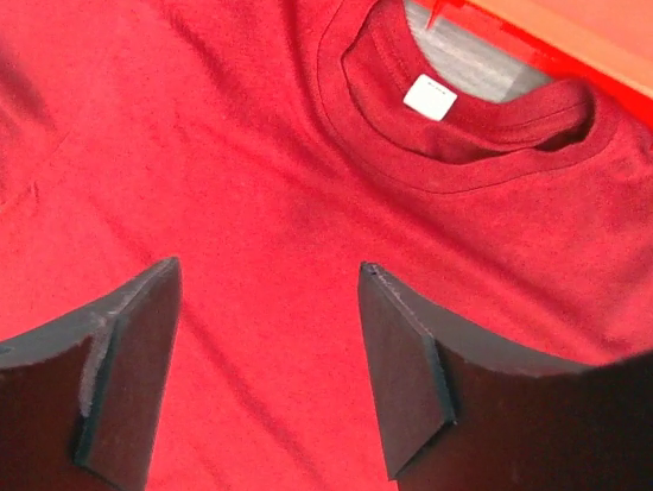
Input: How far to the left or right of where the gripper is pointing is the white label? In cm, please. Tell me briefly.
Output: That's 9.5 centimetres to the right.
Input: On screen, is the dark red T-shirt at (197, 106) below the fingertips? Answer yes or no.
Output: No.
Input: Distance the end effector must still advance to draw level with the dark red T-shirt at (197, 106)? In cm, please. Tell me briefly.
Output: The dark red T-shirt is 17.3 centimetres ahead.
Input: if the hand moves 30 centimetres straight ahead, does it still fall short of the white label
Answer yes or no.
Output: No
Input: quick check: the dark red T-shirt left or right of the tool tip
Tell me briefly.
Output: Left, I think.
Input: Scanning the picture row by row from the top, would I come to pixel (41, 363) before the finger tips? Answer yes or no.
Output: No.
